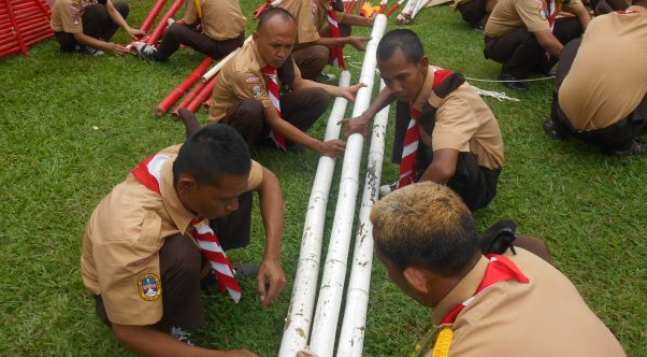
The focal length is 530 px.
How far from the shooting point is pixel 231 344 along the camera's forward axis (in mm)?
2864

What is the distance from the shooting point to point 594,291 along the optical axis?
3.23m

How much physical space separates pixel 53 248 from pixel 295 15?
3138 mm

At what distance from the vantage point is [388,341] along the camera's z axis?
289 centimetres

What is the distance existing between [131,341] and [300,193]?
2011 mm

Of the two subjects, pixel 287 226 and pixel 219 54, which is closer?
pixel 287 226

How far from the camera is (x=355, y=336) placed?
2672mm

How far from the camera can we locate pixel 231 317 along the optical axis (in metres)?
3.00

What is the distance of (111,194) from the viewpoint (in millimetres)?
2421

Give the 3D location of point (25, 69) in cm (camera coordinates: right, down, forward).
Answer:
(-323, -118, 574)

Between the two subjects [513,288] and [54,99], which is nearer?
[513,288]

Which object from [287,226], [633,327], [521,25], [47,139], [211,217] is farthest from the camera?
[521,25]

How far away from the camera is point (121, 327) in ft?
7.30

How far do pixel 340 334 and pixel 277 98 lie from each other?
84.3 inches

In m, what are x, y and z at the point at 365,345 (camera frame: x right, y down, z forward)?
(0.23, 0.91, 2.88)

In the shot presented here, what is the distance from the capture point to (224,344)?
2862mm

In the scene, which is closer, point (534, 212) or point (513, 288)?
point (513, 288)

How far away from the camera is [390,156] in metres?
4.61

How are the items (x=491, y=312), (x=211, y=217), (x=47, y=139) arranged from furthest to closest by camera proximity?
(x=47, y=139) > (x=211, y=217) > (x=491, y=312)

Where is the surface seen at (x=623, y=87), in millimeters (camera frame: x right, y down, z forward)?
(2387, -722, 4188)

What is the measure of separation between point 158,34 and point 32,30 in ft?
4.89

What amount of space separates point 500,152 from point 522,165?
39.0 inches

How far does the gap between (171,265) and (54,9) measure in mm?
4933
